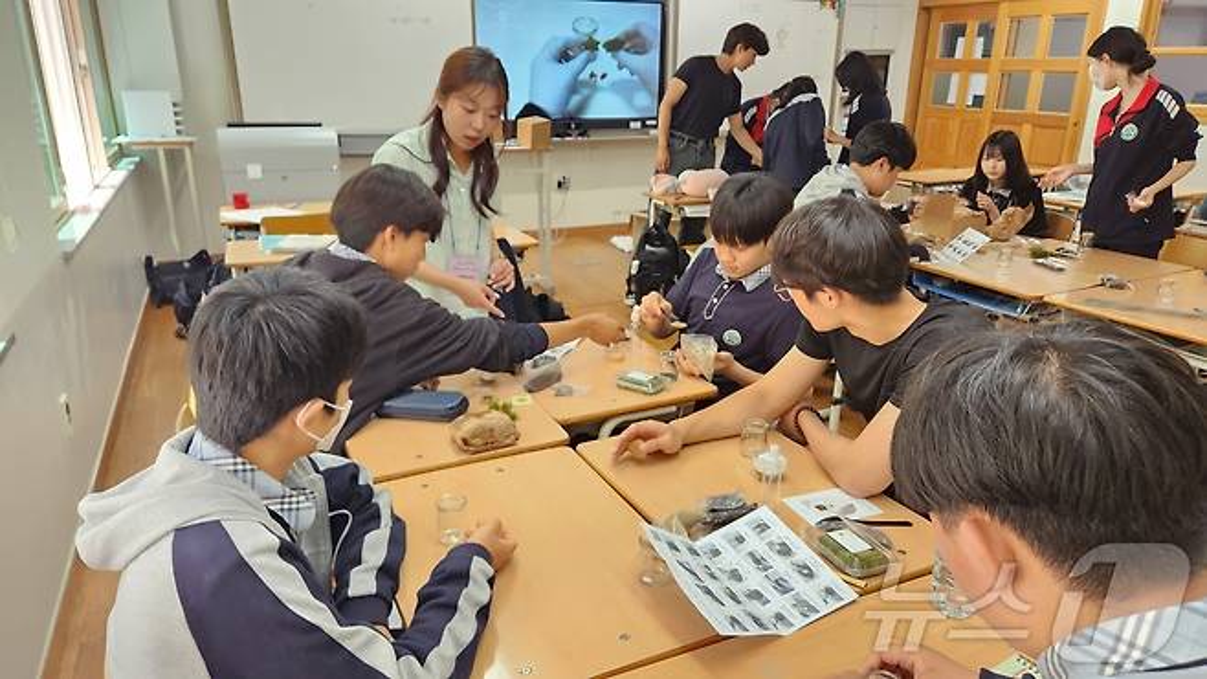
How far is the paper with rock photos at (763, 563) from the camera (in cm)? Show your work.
Endpoints: (643, 526), (857, 597)
True size ≈ 37.3 cm
Size in the image = √((857 - 643)² + (597 - 526)²) = 225 px
Focal length ≈ 790 px
Depth = focal length · true size / size in the image = 790 · 37.3 / 225 = 131.0 cm
